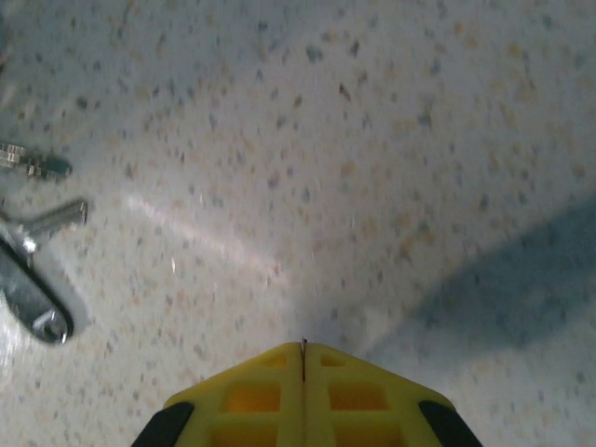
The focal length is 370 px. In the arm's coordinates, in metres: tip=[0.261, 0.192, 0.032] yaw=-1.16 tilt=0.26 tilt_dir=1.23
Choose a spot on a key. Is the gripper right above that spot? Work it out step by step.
Key: at (40, 165)
Where the gripper would land: (317, 320)
Error right in the image ~ -0.089 m
Error up in the image ~ 0.048 m
Image right, in the arm's axes = (cos(yaw), sin(yaw)) = (cos(-1.16), sin(-1.16)) = (0.399, -0.917)
Image up, in the arm's axes = (-sin(yaw), cos(yaw)) = (0.917, 0.399)
Move = error right * image right + error up * image up = -0.089 * (0.399, -0.917) + 0.048 * (0.917, 0.399) = (0.009, 0.101) m
Target = tip + move = (0.261, 0.192) + (0.009, 0.101) = (0.270, 0.293) m
Length of the move = sqrt(0.009**2 + 0.101**2) = 0.101 m
Lined up (within 0.02 m)? 0.101 >= 0.02, so no
